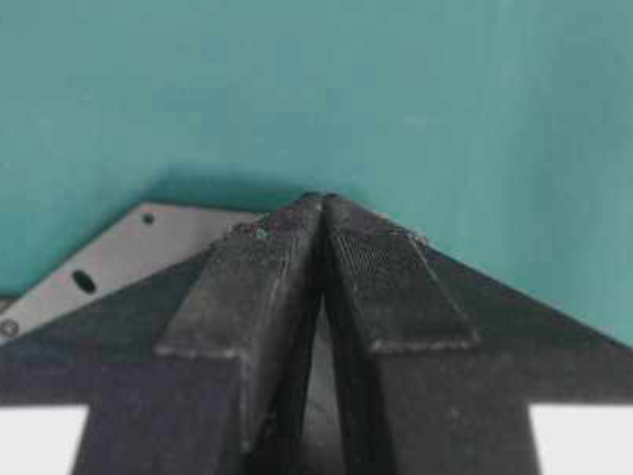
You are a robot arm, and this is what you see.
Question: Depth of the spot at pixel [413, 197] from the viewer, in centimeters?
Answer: approximately 44.5 centimeters

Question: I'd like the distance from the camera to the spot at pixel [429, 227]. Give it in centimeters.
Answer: approximately 45.0 centimeters

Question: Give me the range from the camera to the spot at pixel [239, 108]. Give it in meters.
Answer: approximately 0.429 meters

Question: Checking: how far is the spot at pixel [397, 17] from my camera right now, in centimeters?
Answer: approximately 42.3 centimeters

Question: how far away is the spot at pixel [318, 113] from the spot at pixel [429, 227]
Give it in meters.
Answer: approximately 0.073 meters

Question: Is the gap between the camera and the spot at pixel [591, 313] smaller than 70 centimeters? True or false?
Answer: true

